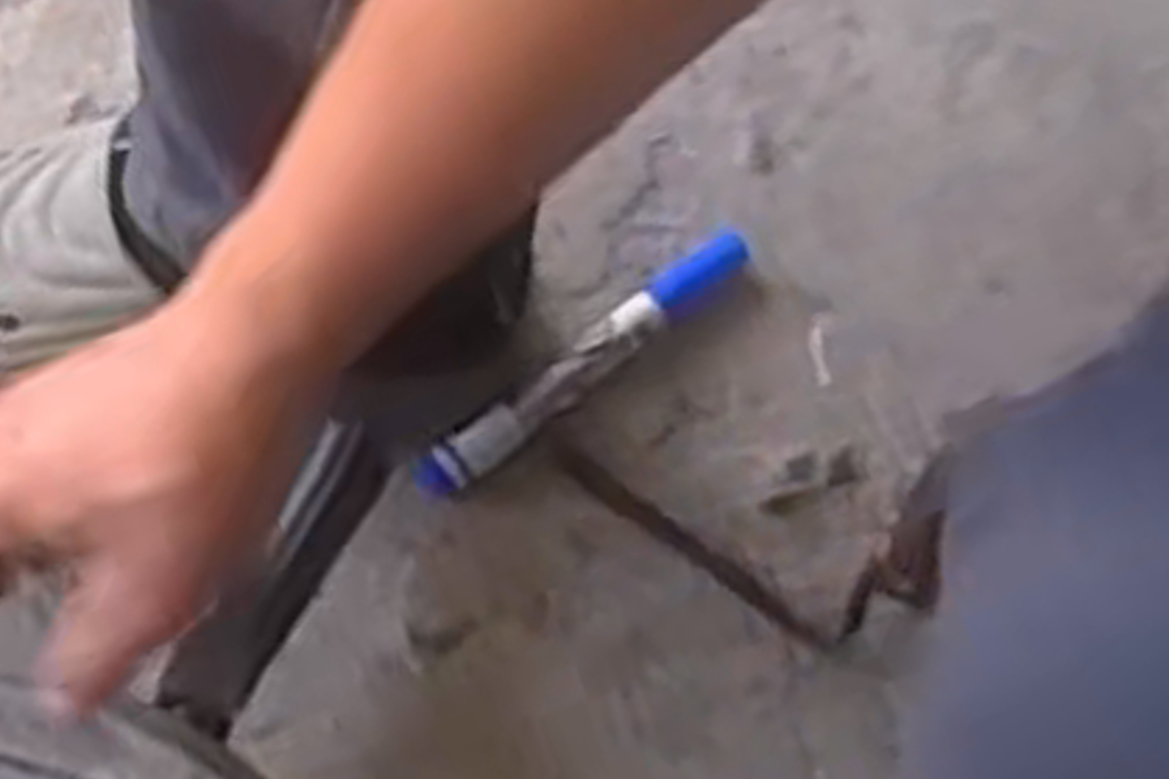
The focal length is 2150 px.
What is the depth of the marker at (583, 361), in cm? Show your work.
Edges: (424, 489), (744, 242)
True span across the view ≈ 14.2 cm
Span in the image = √((744 − 424)² + (489 − 242)²) = 404 px
Distance from the camera = focal length × true span ÷ span in the image = 2150 × 14.2 ÷ 404 = 75.6 cm
